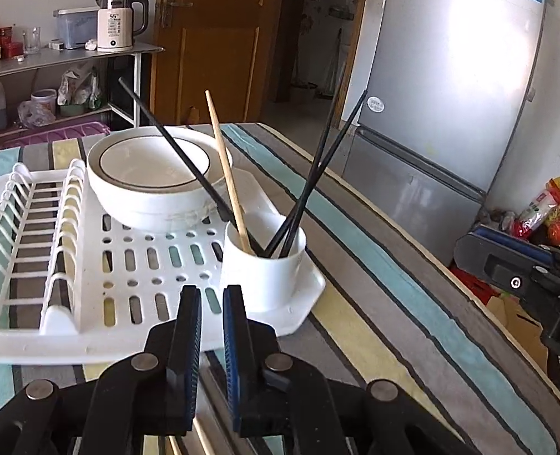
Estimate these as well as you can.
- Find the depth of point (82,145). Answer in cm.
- The distance between the lens and point (82,145) is 47.0 cm.
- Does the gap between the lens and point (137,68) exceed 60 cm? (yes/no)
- Yes.
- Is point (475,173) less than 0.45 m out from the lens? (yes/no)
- No.
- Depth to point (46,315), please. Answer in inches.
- Measured from the camera, point (46,315) is 8.0 in away.
